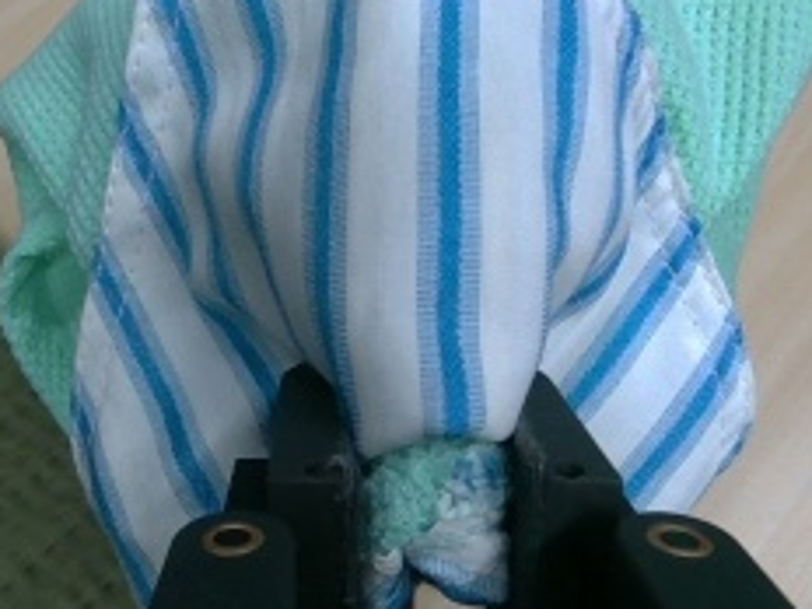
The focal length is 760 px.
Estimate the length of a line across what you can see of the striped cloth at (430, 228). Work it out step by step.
Real size ≈ 9.1 cm
Opposite edges: (90, 286), (684, 186)
Size in pixels = √((684 − 90)² + (286 − 186)²) = 602 px
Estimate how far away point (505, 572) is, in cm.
8.6
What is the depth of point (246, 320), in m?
0.108
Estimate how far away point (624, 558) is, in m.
0.070
